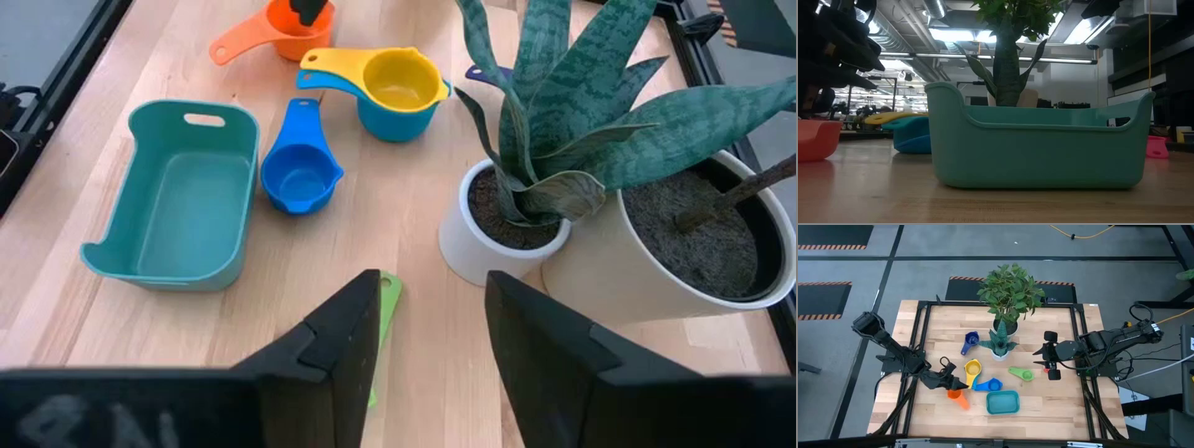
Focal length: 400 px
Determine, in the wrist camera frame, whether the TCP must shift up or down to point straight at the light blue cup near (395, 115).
Up
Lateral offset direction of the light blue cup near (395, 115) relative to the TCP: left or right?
Left
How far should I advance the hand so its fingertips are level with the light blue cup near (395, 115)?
301 mm
